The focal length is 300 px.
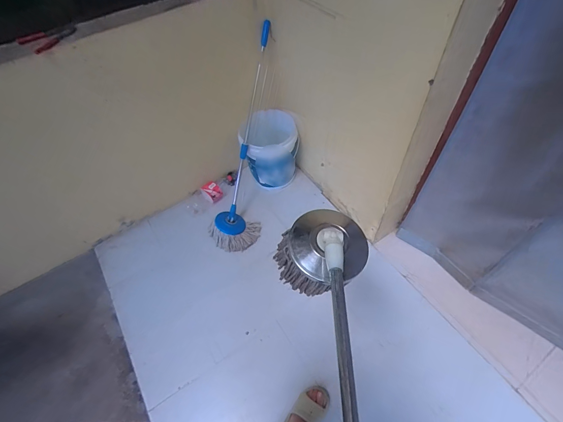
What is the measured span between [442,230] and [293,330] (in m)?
0.769

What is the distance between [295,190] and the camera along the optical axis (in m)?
1.757

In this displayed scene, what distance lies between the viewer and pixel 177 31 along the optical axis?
1.303 metres

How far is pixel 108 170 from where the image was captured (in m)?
1.563

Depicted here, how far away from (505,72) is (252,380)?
52.79 inches

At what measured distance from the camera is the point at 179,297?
1461mm

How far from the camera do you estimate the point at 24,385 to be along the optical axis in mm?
1256

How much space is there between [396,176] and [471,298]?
2.287 feet

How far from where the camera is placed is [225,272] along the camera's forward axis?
151.4cm

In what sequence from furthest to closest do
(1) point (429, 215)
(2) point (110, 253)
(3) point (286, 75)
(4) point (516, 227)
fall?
(2) point (110, 253), (3) point (286, 75), (1) point (429, 215), (4) point (516, 227)

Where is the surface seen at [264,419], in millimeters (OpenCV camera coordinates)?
(-62, 789, 1153)

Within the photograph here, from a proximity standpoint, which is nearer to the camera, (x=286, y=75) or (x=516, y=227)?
(x=516, y=227)

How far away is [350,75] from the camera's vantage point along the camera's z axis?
1130 millimetres

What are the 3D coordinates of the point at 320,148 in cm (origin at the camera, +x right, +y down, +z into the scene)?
(19.9, -31.8, 152.6)

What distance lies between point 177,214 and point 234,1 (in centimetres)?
107.1

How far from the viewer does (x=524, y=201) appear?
37.14 inches

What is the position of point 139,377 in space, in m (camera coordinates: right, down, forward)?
(-0.580, 0.684, 1.248)

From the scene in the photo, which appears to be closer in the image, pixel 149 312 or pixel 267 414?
pixel 267 414

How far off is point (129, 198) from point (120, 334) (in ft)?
2.414

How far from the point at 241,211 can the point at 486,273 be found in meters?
1.166

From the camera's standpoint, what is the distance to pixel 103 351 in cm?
131.5

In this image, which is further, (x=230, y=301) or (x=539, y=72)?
(x=230, y=301)

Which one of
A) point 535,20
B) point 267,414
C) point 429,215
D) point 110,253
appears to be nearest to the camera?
point 535,20
